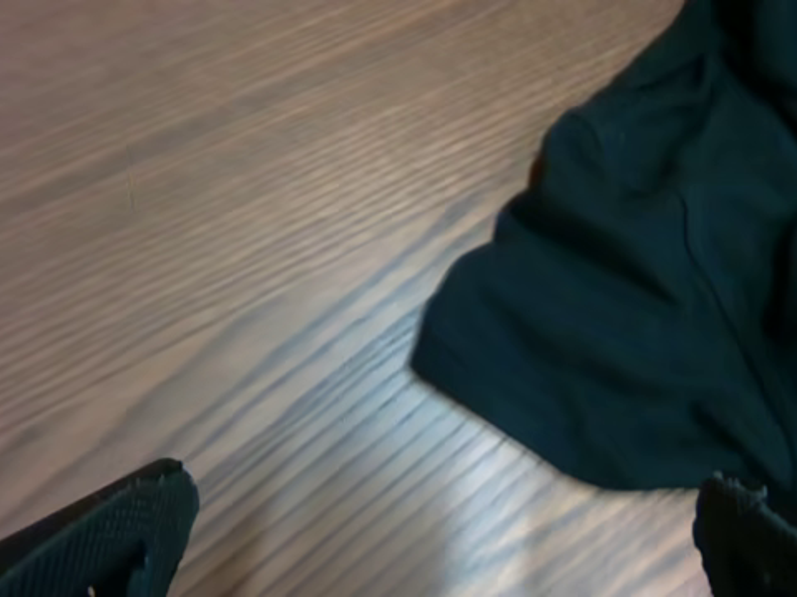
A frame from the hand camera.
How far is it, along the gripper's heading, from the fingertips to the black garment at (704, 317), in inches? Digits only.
5.0
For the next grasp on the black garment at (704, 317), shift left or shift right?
right
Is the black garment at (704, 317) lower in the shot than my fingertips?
no
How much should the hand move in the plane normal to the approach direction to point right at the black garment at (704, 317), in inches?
right: 4.2 / down: 1.3
